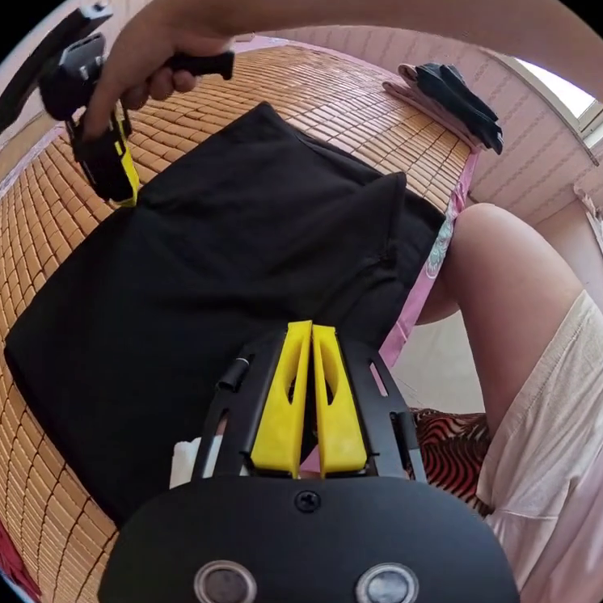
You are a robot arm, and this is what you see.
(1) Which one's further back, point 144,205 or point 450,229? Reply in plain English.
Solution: My answer is point 450,229.
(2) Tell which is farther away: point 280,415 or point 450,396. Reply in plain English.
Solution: Point 450,396, by depth.
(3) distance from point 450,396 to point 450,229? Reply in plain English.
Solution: I get 104.6 cm.
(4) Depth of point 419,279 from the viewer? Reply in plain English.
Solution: That's 29.3 cm.
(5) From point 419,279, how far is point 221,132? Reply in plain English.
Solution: Somewhere around 38.4 cm.
